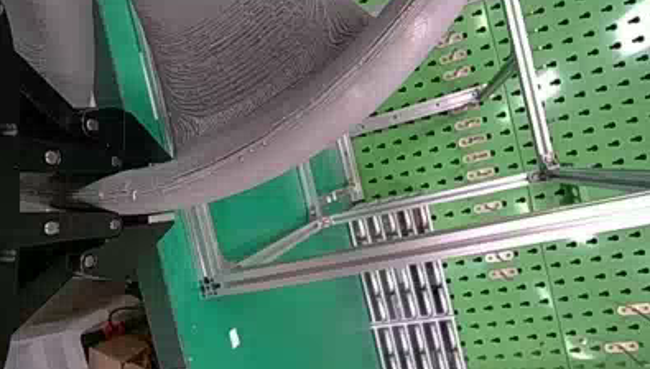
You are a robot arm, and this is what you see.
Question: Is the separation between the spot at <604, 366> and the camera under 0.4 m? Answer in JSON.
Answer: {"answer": false}

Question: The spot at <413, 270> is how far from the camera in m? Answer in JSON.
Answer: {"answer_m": 0.954}

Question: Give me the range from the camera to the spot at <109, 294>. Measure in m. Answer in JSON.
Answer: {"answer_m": 0.898}

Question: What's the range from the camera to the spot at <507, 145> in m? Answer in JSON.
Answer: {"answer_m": 1.023}

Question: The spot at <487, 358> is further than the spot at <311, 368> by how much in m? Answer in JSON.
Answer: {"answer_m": 0.522}

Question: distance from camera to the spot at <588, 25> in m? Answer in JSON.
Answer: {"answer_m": 0.960}

